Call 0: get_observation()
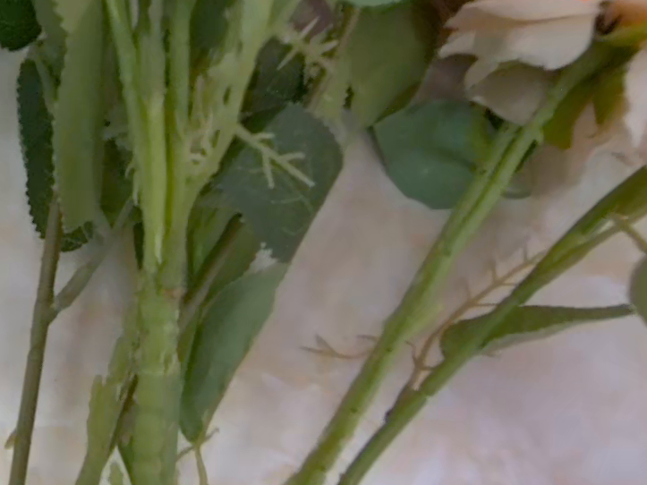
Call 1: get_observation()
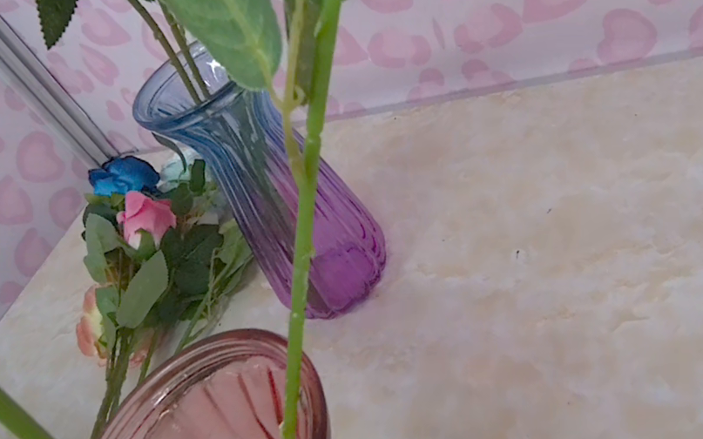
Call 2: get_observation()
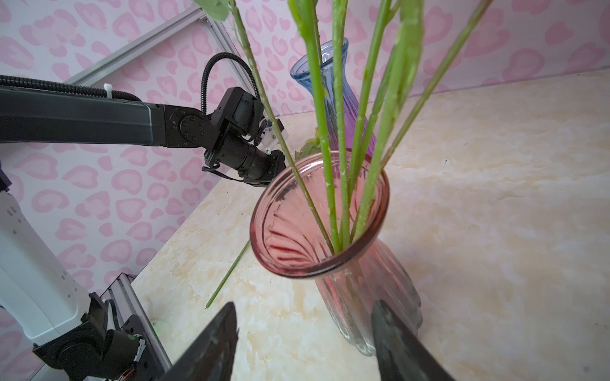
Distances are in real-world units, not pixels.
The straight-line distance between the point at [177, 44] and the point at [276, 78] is thirty-two centimetres.
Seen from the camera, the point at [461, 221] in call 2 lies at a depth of thirty centimetres.
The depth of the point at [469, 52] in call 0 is twenty-one centimetres.
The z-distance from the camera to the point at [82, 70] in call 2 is fifty-one centimetres.
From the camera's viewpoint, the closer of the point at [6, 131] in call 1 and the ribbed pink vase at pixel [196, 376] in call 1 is the ribbed pink vase at pixel [196, 376] in call 1.
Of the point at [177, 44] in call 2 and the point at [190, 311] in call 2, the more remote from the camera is the point at [177, 44] in call 2.
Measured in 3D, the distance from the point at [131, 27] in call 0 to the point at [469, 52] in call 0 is thirteen centimetres.
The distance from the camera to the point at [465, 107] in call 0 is twenty-two centimetres.
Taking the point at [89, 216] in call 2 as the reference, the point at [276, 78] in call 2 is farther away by twenty centimetres.
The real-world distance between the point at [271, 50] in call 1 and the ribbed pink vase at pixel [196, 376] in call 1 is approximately fourteen centimetres.
